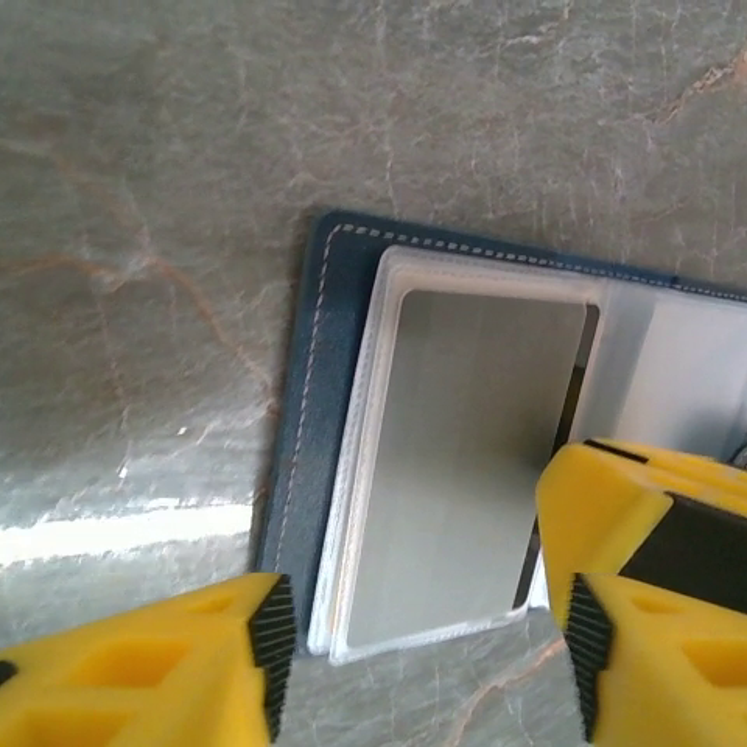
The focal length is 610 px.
* **hand-frame displacement to the stitched navy cover located at (x=347, y=241):** 0.016 metres left, 0.045 metres up, 0.044 metres forward.
